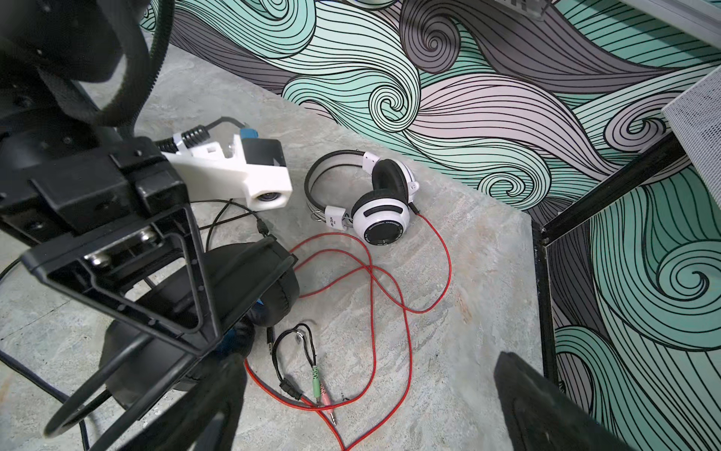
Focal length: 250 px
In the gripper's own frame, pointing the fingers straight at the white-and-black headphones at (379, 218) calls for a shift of 1.8 centimeters to the right and 8.7 centimeters down.
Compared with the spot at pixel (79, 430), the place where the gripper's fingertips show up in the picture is higher.
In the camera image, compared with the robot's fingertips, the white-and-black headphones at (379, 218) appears higher.
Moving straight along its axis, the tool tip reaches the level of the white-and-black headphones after 29.5 centimeters.
